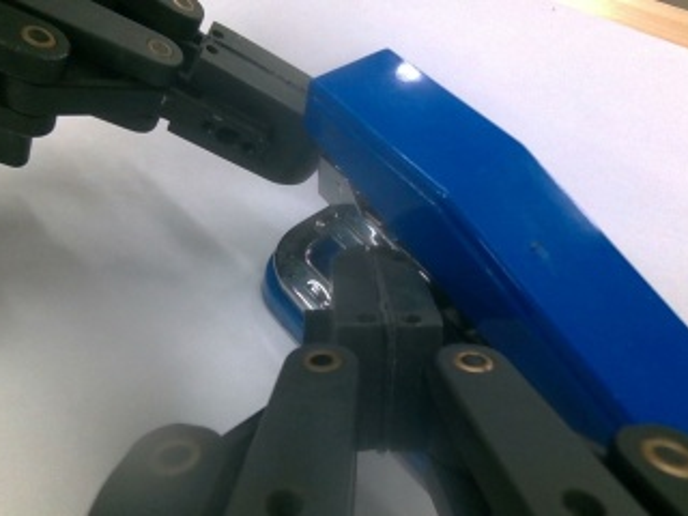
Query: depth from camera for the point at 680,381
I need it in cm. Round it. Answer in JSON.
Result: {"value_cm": 8}
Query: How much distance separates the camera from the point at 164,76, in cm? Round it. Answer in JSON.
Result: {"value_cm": 9}
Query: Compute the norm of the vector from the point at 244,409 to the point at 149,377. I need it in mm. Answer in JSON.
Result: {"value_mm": 28}
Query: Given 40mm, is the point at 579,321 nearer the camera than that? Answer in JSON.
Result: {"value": false}
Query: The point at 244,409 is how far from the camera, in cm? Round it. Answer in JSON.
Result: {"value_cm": 12}
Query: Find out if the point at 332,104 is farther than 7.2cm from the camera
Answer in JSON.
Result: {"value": true}
